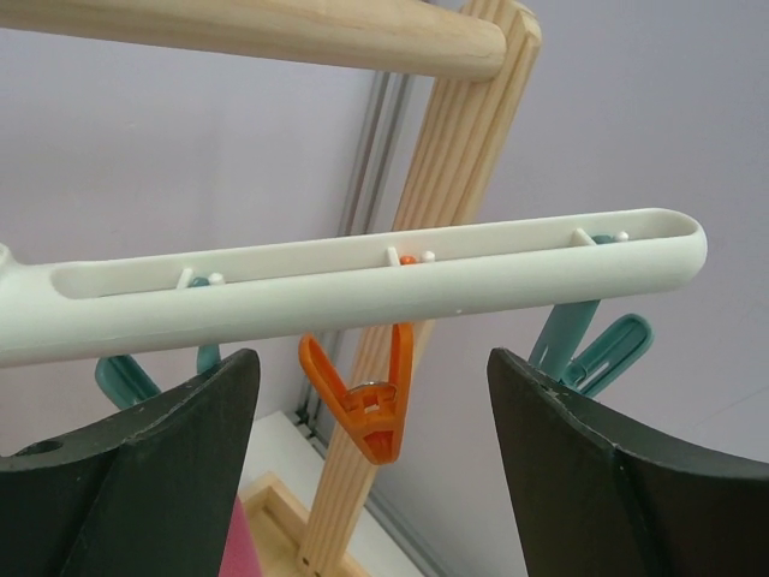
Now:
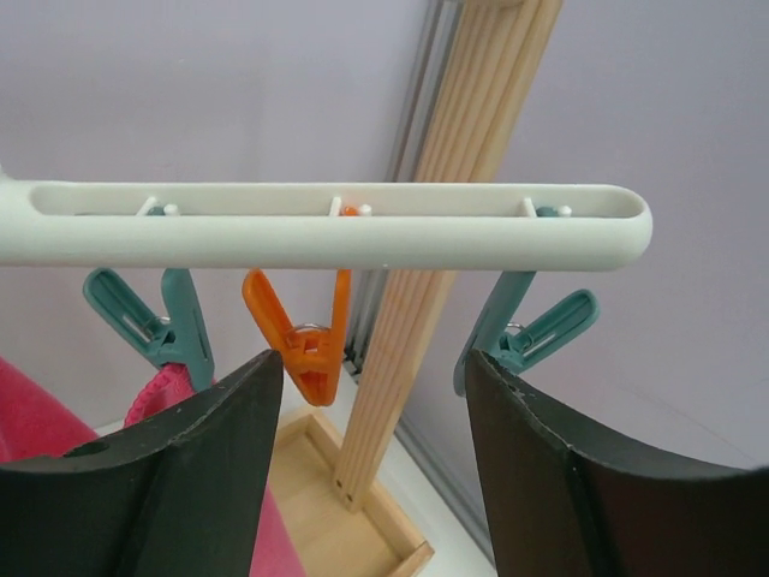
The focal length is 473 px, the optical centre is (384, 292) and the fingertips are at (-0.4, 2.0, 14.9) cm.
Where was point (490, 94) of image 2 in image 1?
[464, 160]
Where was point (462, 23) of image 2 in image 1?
[432, 96]
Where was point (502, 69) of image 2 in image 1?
[476, 137]
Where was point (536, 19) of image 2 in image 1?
[507, 92]
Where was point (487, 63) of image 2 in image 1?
[460, 131]
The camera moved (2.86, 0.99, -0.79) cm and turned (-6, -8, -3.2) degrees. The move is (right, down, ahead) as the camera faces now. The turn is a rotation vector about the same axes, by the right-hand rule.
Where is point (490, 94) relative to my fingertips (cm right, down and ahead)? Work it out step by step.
Match in image 1: (464, 160)
Lens distortion: small
Corrected for the turn = (464, 160) rotated by (6, 8, 3.2) degrees = (548, 106)
Shift in x = 548 − 490 = 58 px
Pixels from centre = 548 − 384 = 164 px
Depth = (focal length × move right − pixels from centre × move ahead) / shift = (473 × 2.86 − 164 × (-0.79)) / 58 = (1352.78 − (-129.56)) / 58 = 1482.34 / 58 = 25.6 cm
Right of the camera ≈ 5.8 cm
Down from the camera ≈ -10.8 cm
Offset = (right, down, depth) − fingertips = (5.8, -10.8, 25.6) − (-0.4, 2.0, 14.9) = (6.2, -12.8, 10.7) cm
Between the fingers? no
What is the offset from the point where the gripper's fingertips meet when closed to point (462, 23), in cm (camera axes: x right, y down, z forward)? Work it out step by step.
Match in image 1: (432, 96)
Lens distortion: small
Corrected for the turn = (432, 96) rotated by (6, 8, 3.2) degrees = (518, 34)
Shift in x = 518 − 462 = 56 px
Pixels from centre = 518 − 384 = 134 px
Depth = (focal length × move right − pixels from centre × move ahead) / shift = (473 × 2.86 − 134 × (-0.79)) / 56 = (1352.78 − (-105.86)) / 56 = 1458.64 / 56 = 26.0 cm
Right of the camera ≈ 4.3 cm
Down from the camera ≈ -14.9 cm
Offset = (right, down, depth) − fingertips = (4.3, -14.9, 26.0) − (-0.4, 2.0, 14.9) = (4.7, -16.9, 11.1) cm
Between the fingers? no
